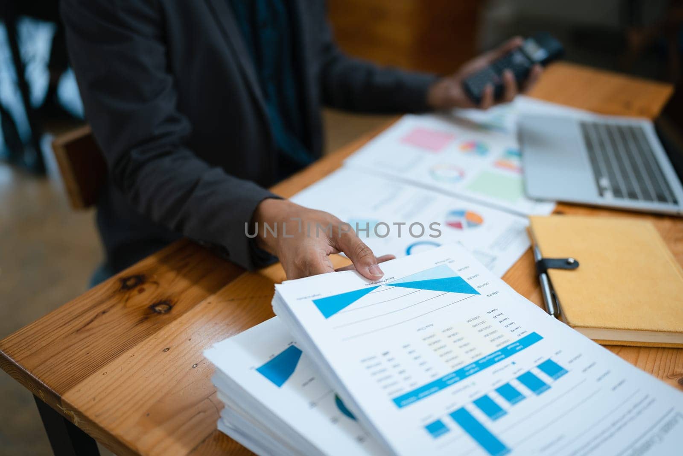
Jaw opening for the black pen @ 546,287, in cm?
Best guess: 1.0 centimeters.
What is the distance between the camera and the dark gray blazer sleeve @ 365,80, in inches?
Estimated at 49.6 inches.
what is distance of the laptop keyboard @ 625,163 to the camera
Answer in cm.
That's 101.5 centimeters.
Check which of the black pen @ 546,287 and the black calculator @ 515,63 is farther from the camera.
The black calculator is the farther one.
